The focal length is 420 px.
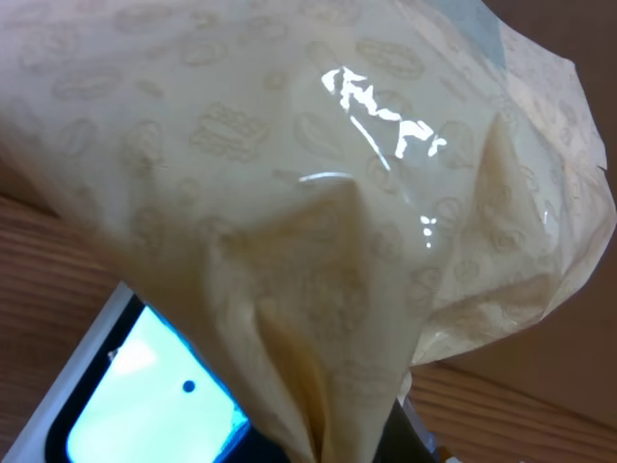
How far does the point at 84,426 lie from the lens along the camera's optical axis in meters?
0.144

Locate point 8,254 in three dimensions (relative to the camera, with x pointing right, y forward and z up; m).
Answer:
(-0.165, 0.237, -0.012)

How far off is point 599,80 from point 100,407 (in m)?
0.224

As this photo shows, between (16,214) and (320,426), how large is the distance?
25.7 cm

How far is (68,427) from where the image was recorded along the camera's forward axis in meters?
0.142

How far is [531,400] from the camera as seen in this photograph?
0.316m

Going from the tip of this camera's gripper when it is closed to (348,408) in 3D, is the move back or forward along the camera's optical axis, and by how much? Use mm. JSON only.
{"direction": "back", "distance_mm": 27}

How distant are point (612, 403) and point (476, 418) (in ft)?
0.410

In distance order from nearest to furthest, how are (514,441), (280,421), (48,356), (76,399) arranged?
(280,421), (76,399), (48,356), (514,441)

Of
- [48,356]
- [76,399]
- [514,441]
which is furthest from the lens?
[514,441]

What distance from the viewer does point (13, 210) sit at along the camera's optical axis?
25.3cm

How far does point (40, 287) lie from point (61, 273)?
13mm

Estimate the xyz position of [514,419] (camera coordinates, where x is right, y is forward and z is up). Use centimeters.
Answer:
(15.2, 29.9, -13.9)

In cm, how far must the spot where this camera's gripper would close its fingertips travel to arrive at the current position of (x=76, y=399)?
10.1

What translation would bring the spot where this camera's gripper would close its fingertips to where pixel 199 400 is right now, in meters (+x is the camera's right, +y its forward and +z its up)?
(-0.045, 0.064, -0.029)

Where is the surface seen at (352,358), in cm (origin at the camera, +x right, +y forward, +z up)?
(0.7, 6.8, -2.1)

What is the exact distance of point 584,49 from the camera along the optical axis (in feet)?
0.500

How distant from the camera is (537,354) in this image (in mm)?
291

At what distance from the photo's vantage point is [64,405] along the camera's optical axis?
0.473 feet

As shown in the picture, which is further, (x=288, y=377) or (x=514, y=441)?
(x=514, y=441)

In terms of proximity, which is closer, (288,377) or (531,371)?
(288,377)

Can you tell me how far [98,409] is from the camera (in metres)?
0.147

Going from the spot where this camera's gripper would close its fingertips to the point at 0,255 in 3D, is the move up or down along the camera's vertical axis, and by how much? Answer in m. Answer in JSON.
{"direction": "up", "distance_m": 0.021}

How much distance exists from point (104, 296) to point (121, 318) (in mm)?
95

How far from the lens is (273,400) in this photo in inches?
2.69

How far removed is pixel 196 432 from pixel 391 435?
0.115 metres

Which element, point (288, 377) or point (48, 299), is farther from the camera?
point (48, 299)
